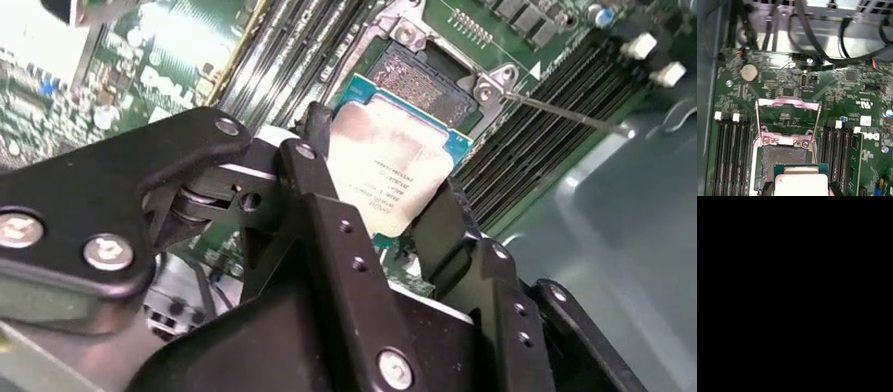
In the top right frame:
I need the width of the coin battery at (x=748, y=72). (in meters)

The coin battery at (x=748, y=72): about 0.022 m.

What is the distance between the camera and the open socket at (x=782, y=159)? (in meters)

The camera is 0.217 m from the open socket at (x=782, y=159).

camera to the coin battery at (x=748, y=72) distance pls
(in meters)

About 0.217 m from the camera.

